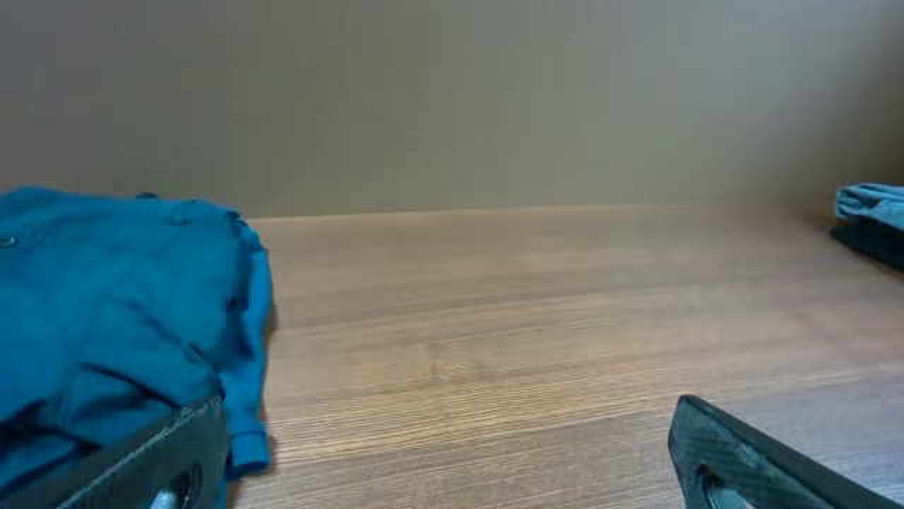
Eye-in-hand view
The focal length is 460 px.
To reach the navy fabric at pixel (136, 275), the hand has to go left.
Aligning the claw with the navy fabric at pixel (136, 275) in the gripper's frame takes 25.4 centimetres to the left and 10.2 centimetres down.
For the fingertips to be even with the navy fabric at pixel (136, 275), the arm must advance 24.9 centimetres.
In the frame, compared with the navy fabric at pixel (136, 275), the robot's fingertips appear lower.
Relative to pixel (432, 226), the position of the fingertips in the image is lower.
